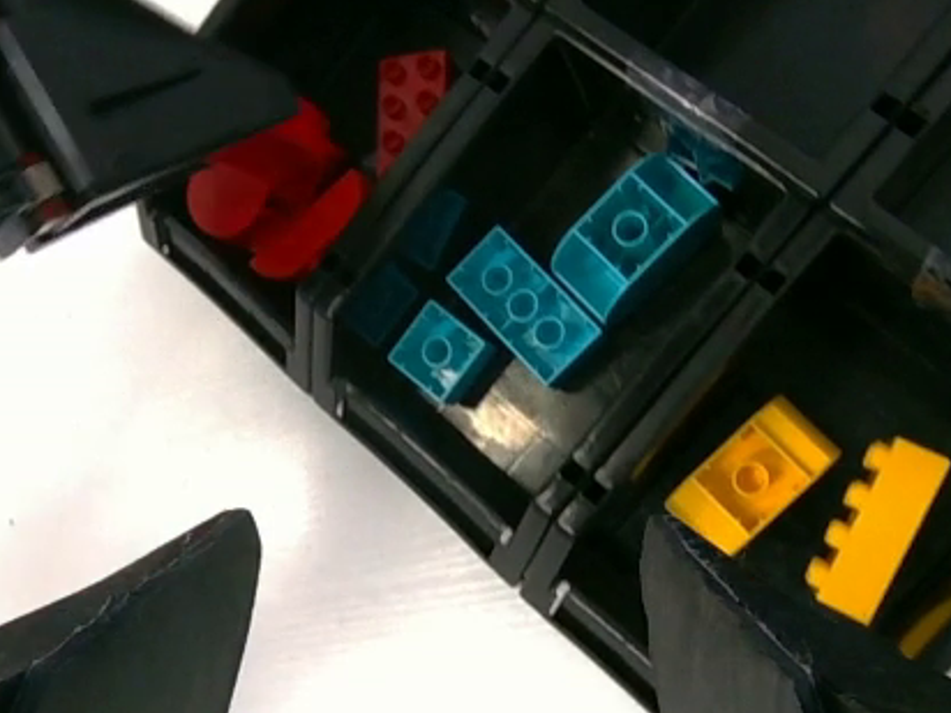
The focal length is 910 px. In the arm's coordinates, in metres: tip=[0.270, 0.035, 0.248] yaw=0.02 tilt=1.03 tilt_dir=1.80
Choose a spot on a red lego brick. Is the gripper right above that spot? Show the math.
Red lego brick: pixel (409, 81)
Where the gripper would land: (662, 531)
Gap right in the picture ≈ -0.098 m
Gap up in the picture ≈ 0.194 m
Picture right, in the arm's axes = (cos(yaw), sin(yaw)) = (cos(0.02), sin(0.02)) = (1.000, 0.020)
Picture up, in the arm's axes = (-sin(yaw), cos(yaw)) = (-0.020, 1.000)
Move = gap right · picture right + gap up · picture up = -0.098 · (1.000, 0.020) + 0.194 · (-0.020, 1.000) = (-0.102, 0.192) m
New position = tip + move = (0.270, 0.035) + (-0.102, 0.192) = (0.168, 0.227) m
Distance to move = √((-0.102)² + 0.192²) = 0.217 m
Lined up (within 0.02 m)? 0.217 ≥ 0.02, so no
